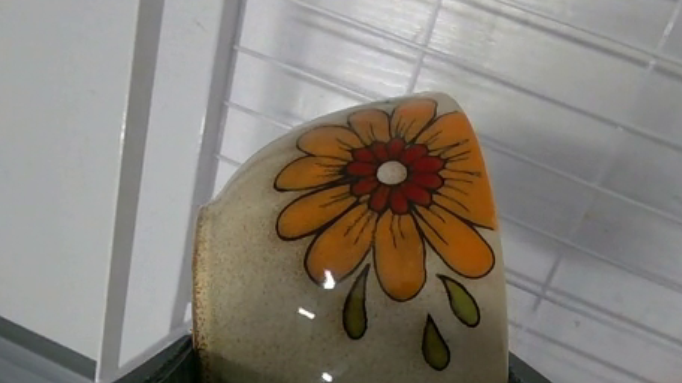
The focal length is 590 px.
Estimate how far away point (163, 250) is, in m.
0.37
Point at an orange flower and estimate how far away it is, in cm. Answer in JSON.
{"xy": [395, 183], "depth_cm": 12.1}
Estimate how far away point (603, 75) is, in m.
0.26
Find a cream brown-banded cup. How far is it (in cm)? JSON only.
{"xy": [349, 307], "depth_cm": 11.3}
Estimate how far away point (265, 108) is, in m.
0.32
